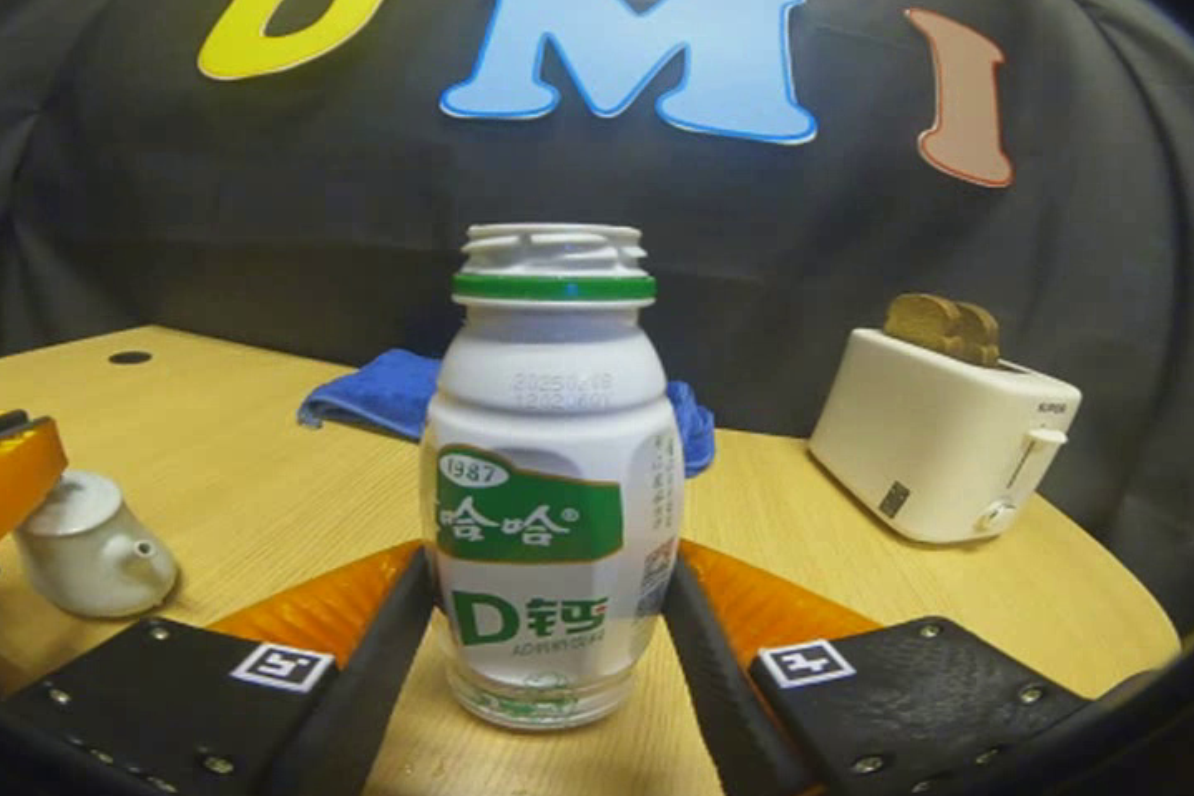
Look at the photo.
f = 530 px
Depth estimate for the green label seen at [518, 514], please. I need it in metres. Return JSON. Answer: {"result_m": 0.099}
